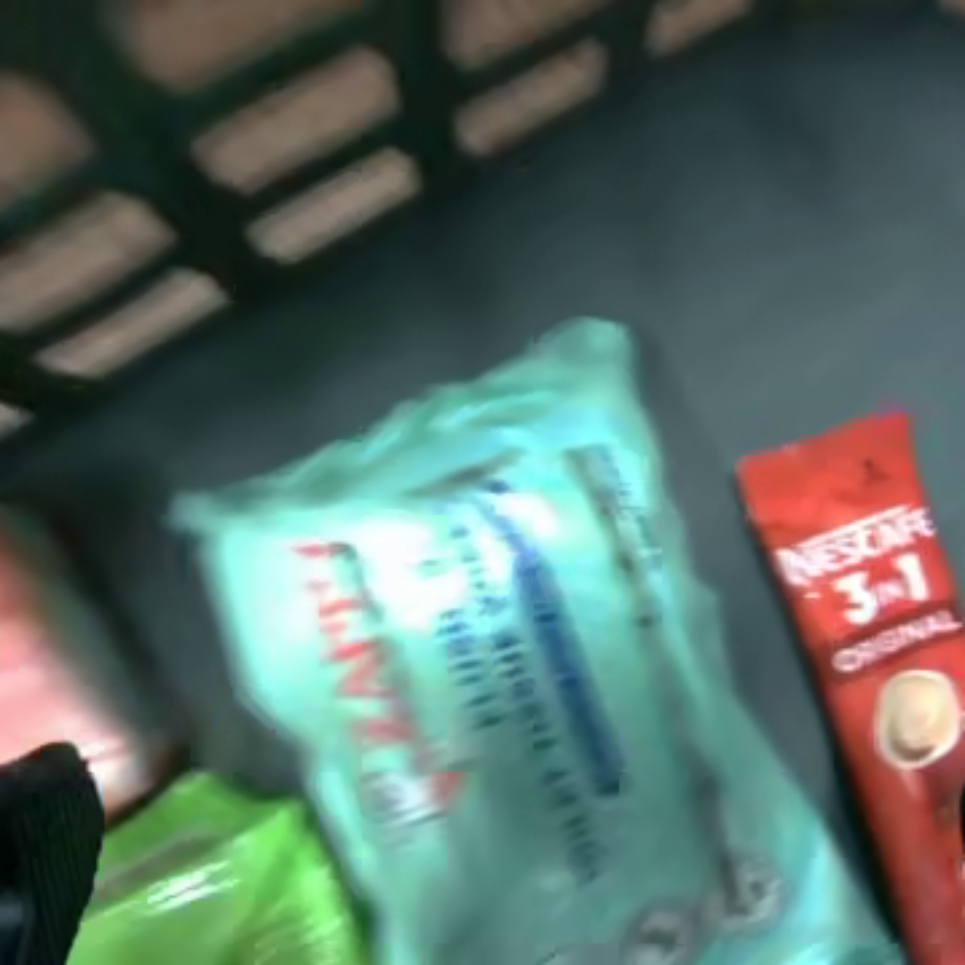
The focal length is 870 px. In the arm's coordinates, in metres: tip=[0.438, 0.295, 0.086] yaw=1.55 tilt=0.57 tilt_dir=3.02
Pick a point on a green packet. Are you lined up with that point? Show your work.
Green packet: pixel (215, 885)
Spot straight below the gripper: (514, 737)
Gap right in the image ≈ -0.045 m
Gap up in the image ≈ -0.025 m
Image right, in the arm's axes = (cos(yaw), sin(yaw)) = (cos(1.55), sin(1.55)) = (0.021, 1.000)
Image up, in the arm's axes = (-sin(yaw), cos(yaw)) = (-1.000, 0.021)
Move = gap right × image right + gap up × image up = -0.045 × (0.021, 1.000) + (-0.025) × (-1.000, 0.021) = (0.024, -0.046) m
Target = tip + move = (0.438, 0.295) + (0.024, -0.046) = (0.462, 0.249) m
Distance to move = √(0.024² + (-0.046)²) = 0.052 m
Lined up (within 0.02 m)? 0.052 ≥ 0.02, so no
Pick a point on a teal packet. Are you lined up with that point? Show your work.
Teal packet: pixel (465, 601)
Spot straight below the gripper: (514, 737)
Gap right in the image ≈ -0.007 m
Gap up in the image ≈ 0.021 m
Image right, in the arm's axes = (cos(yaw), sin(yaw)) = (cos(1.55), sin(1.55)) = (0.021, 1.000)
Image up, in the arm's axes = (-sin(yaw), cos(yaw)) = (-1.000, 0.021)
Move = gap right × image right + gap up × image up = -0.007 × (0.021, 1.000) + 0.021 × (-1.000, 0.021) = (-0.021, -0.007) m
Target = tip + move = (0.438, 0.295) + (-0.021, -0.007) = (0.417, 0.288) m
Distance to move = √((-0.021)² + (-0.007)²) = 0.022 m
Lined up (within 0.02 m)? 0.022 ≥ 0.02, so no
